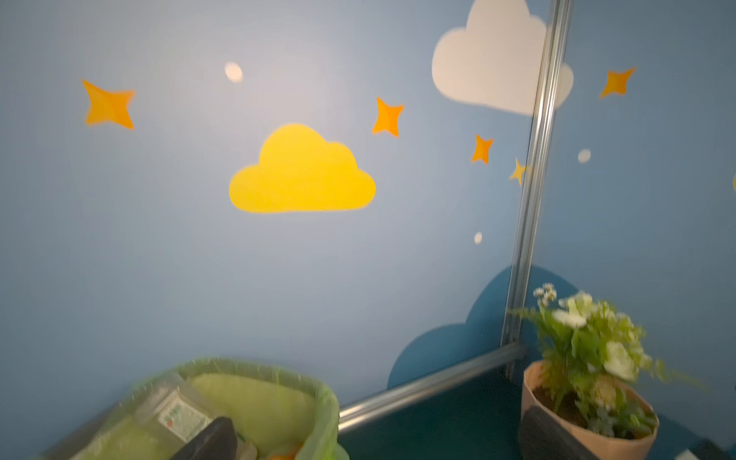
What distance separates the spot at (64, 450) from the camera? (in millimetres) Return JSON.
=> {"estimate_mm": 260}
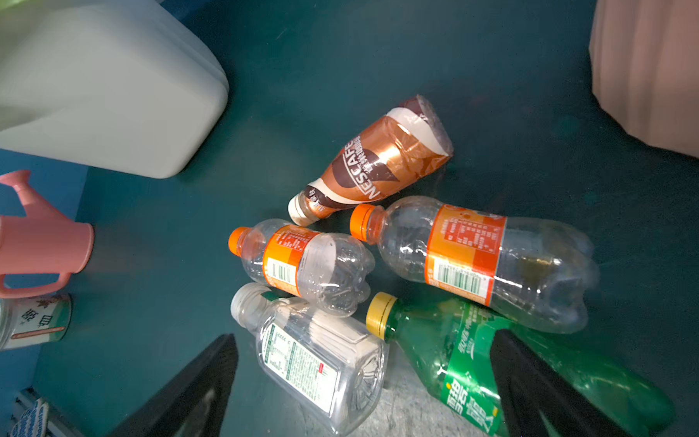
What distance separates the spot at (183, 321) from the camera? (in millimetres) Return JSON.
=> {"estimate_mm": 367}
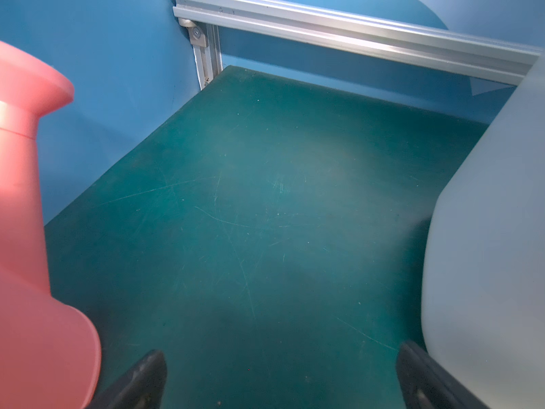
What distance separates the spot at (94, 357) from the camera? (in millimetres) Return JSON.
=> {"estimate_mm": 128}
